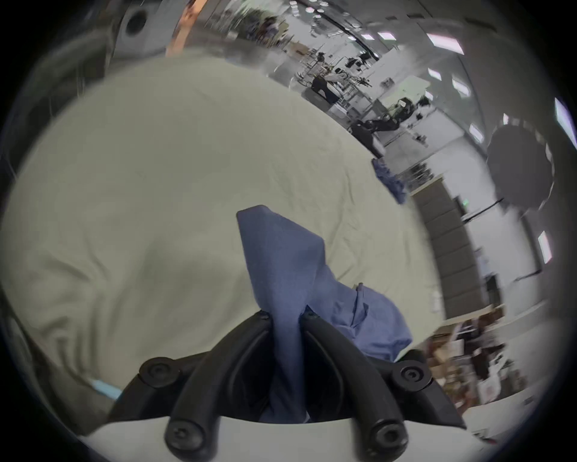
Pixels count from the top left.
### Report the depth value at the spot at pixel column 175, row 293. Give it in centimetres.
17.3 centimetres

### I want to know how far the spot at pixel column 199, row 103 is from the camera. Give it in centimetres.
31.6 centimetres

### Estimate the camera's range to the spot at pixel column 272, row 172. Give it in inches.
13.8 inches

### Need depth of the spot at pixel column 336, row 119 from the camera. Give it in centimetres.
257.8 centimetres

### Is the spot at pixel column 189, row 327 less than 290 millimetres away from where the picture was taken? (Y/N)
Y

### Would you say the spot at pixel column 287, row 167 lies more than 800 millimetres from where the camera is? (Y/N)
N

